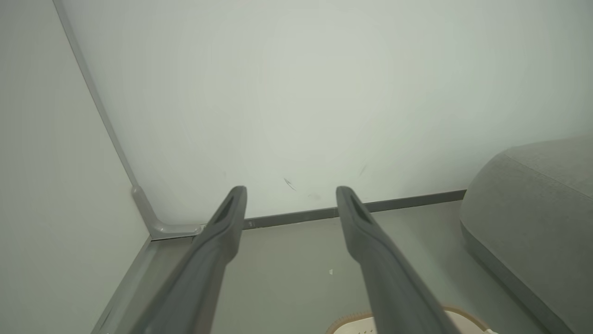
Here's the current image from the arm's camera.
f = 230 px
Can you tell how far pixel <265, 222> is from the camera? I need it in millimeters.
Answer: Pixel <265, 222> appears at a camera distance of 822mm.
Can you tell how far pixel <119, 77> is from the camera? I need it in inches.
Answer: Pixel <119, 77> is at a depth of 22in.
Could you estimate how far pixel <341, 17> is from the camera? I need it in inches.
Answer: Pixel <341, 17> sits 22in from the camera.
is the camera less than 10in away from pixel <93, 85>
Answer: no
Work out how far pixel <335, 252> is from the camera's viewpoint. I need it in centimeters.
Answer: In camera coordinates, pixel <335, 252> has a depth of 70cm.
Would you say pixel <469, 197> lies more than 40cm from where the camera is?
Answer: yes
